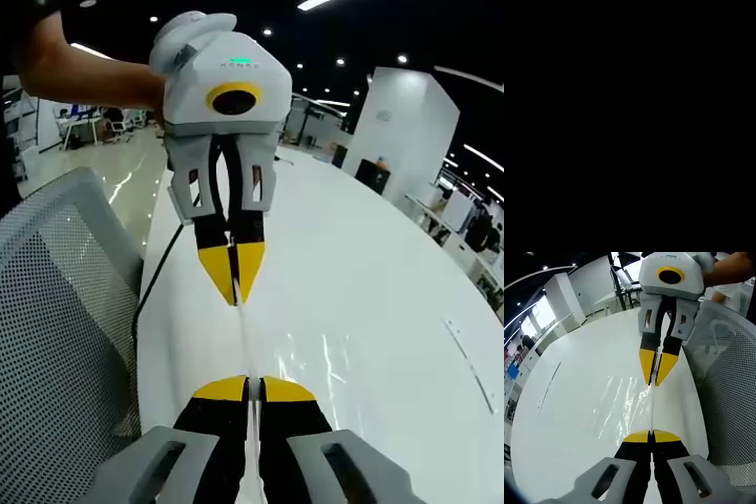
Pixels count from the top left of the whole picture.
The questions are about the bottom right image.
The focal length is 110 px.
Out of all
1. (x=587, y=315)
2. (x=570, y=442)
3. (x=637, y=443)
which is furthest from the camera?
(x=587, y=315)

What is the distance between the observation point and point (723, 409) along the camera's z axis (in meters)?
0.15

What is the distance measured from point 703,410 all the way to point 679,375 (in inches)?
4.12

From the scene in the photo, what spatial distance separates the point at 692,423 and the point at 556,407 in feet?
1.39

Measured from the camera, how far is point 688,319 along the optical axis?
0.365 ft

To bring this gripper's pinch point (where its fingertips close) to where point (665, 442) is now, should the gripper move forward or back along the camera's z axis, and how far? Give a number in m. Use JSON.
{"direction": "back", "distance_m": 0.049}

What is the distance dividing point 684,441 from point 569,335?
101.0 centimetres

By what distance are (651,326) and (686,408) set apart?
0.563 ft

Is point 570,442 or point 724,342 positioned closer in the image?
point 724,342

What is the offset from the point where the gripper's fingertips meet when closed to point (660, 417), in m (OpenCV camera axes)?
(0.041, 0.030, 0.089)

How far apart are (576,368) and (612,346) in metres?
0.17

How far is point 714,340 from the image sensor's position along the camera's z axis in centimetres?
18.4

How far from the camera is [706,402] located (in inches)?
7.92

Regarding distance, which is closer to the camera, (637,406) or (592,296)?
(637,406)

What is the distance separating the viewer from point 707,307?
0.19 m

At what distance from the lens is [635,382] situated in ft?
0.94

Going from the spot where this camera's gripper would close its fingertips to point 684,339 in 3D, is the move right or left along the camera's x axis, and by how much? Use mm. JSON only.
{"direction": "right", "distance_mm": 50}

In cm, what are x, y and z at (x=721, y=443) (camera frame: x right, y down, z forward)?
(16.7, 13.1, 13.0)

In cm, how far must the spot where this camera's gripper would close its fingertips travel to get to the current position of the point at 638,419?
10.8

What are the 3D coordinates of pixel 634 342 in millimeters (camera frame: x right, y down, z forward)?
(16, -133, 398)

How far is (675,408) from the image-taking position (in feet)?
0.69

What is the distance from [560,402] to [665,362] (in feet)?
1.24

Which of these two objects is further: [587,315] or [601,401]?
[587,315]

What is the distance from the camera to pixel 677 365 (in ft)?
0.90

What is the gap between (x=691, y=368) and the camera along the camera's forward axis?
269 millimetres

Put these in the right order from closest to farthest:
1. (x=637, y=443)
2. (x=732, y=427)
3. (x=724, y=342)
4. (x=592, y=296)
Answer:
(x=637, y=443) → (x=732, y=427) → (x=724, y=342) → (x=592, y=296)

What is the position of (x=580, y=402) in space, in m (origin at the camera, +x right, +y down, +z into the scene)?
(-0.150, 0.072, 0.307)
